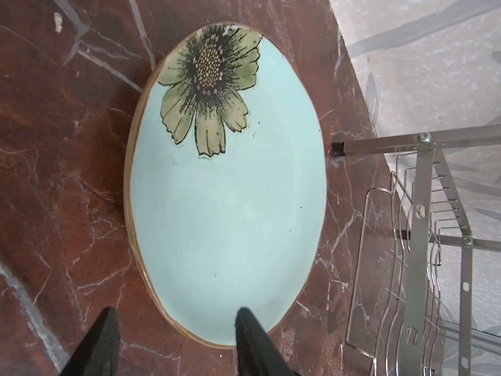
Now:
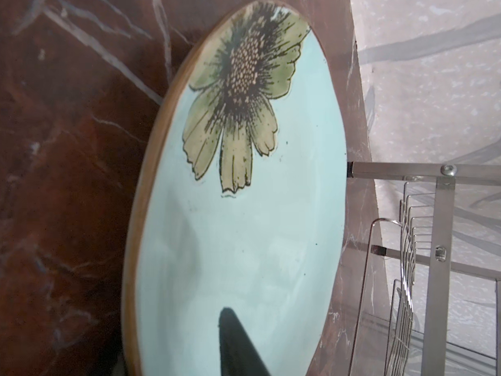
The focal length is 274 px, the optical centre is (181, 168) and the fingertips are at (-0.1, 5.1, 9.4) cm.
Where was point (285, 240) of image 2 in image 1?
[266, 199]
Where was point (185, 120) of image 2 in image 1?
[161, 104]
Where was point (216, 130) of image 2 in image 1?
[189, 112]
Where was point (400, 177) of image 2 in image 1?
[387, 150]
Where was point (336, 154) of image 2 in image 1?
[310, 131]
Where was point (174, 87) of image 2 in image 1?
[147, 83]
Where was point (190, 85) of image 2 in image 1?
[159, 82]
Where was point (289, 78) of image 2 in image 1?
[253, 74]
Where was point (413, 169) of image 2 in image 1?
[396, 142]
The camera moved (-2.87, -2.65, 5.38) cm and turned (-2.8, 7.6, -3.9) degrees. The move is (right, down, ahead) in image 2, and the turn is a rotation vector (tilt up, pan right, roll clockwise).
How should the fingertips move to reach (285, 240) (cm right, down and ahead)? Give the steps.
Match in image 1: (266, 199)
Lens distortion: small
Without the rotation = (266, 199) rotated by (2.8, -7.6, 3.9) degrees = (225, 189)
Shift in x = 225 - 285 = -60 px
Pixels from centre = 225 - 181 = 44 px
Depth = (focal length · move right - pixels from centre · move ahead) / shift = (274 · (-2.87) - 44 · 5.38) / (-60) = (-786.38 - 236.72) / (-60) = -1023.1 / (-60) = 17.1 cm
Right of the camera ≈ 6.5 cm
Down from the camera ≈ 4.2 cm
Offset = (right, down, depth) - fingertips = (6.5, 4.2, 17.1) - (-0.1, 5.1, 9.4) = (6.6, -0.9, 7.7) cm
If I closed now, would that point be between the fingertips? no
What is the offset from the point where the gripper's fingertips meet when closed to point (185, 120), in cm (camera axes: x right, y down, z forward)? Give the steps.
Match in image 1: (161, 104)
Lens distortion: small
Without the rotation = (161, 104) rotated by (2.8, -7.6, 3.9) degrees = (128, 86)
Shift in x = 128 - 185 = -57 px
Pixels from centre = 128 - 181 = -53 px
Depth = (focal length · move right - pixels from centre · move ahead) / shift = (274 · (-2.87) - (-53) · 5.38) / (-57) = (-786.38 - (-285.14)) / (-57) = -501.24 / (-57) = 8.8 cm
Right of the camera = (x - centre x) · depth / focal length = (185 - 181) · 8.8 / 274 = 0.1 cm
Down from the camera = (y - centre y) · depth / focal length = (120 - 168) · 8.8 / 274 = -1.5 cm
Offset = (right, down, depth) - fingertips = (0.1, -1.5, 8.8) - (-0.1, 5.1, 9.4) = (0.2, -6.6, -0.6) cm
If I closed now, would that point be between the fingertips? no
